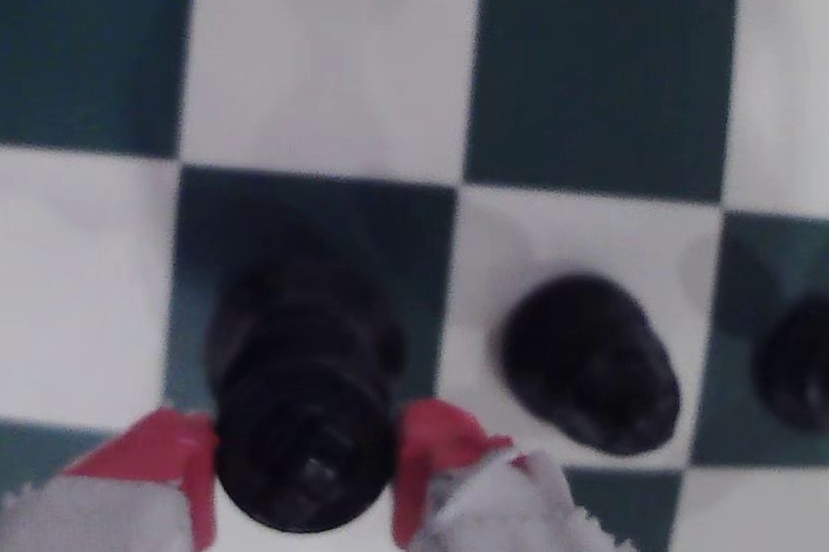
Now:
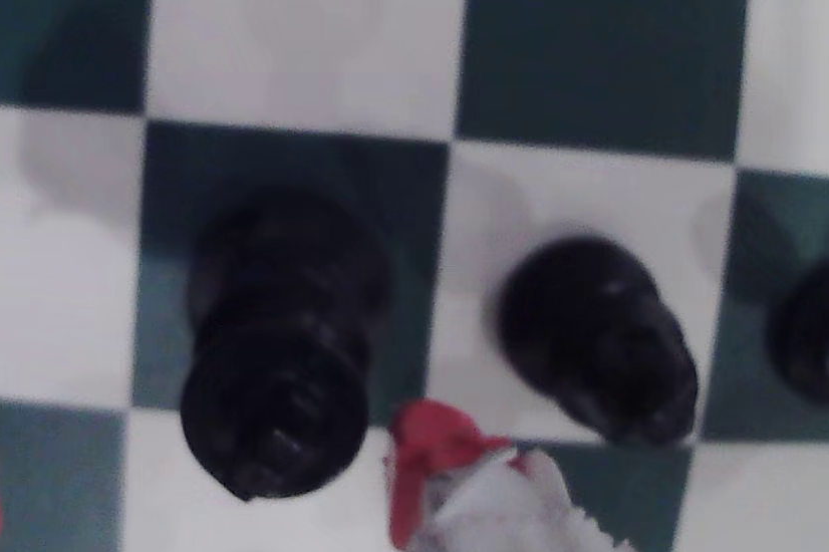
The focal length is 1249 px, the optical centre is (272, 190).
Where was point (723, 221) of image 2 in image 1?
[711, 260]
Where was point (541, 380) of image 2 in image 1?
[540, 407]
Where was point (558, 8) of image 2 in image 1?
[559, 63]
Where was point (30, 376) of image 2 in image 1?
[69, 401]
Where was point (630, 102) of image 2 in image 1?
[625, 150]
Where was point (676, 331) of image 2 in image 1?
[664, 350]
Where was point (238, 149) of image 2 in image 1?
[265, 191]
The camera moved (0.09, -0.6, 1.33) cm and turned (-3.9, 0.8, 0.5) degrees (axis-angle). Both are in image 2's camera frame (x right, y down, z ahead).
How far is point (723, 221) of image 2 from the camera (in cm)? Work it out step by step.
In image 1: (711, 260)
Lens distortion: too large to triangulate
Depth by eye ≈ 14.8 cm
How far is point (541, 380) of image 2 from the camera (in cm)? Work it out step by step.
In image 1: (540, 407)
Lens distortion: too large to triangulate
Depth by eye ≈ 13.8 cm
